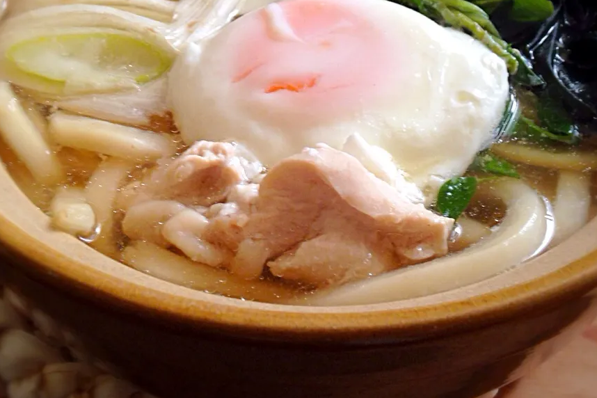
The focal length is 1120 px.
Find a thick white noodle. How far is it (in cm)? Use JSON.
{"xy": [459, 264], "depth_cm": 23.6}
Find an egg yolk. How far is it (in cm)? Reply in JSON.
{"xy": [311, 56], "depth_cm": 26.9}
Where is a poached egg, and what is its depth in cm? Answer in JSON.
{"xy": [341, 83], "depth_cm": 26.2}
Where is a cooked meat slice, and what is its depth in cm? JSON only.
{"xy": [339, 211], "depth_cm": 23.9}
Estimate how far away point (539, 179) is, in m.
0.268
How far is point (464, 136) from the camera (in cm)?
26.4
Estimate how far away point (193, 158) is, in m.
0.244
